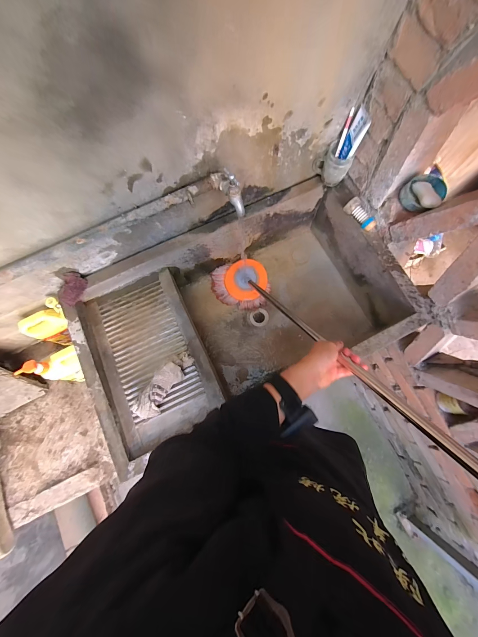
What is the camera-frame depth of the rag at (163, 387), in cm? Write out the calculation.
Edge pixels: (186, 351), (139, 418)
Actual size parallel to the image plane ≈ 20.2 cm
Size in the image = √((186 - 139)² + (418 - 351)²) = 82 px
Focal length ≈ 260 px
Depth = focal length × actual size / size in the image = 260 × 20.2 / 82 = 64.0 cm
